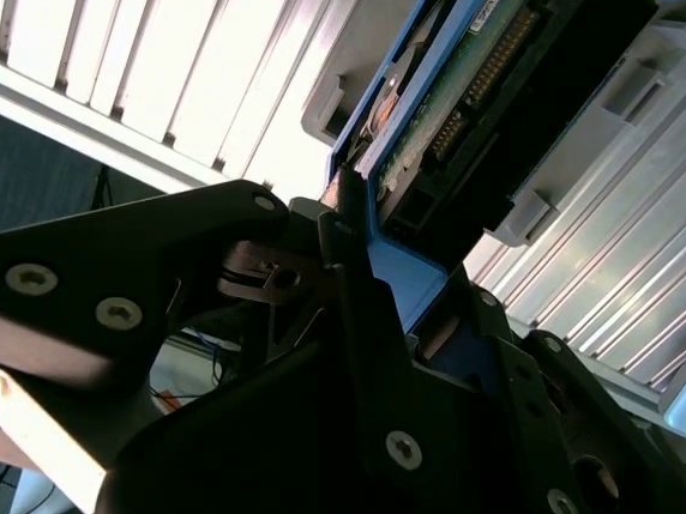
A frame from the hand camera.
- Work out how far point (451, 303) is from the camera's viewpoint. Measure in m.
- Point (451, 303) sits about 0.130 metres away.
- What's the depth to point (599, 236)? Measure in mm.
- About 395 millimetres.
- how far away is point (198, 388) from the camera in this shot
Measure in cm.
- Roughly 139.2 centimetres from the viewpoint.
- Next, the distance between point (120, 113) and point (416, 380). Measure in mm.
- They're about 346 millimetres apart.
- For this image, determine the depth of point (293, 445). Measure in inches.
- 2.6 inches.
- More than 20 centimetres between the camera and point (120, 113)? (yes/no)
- Yes.
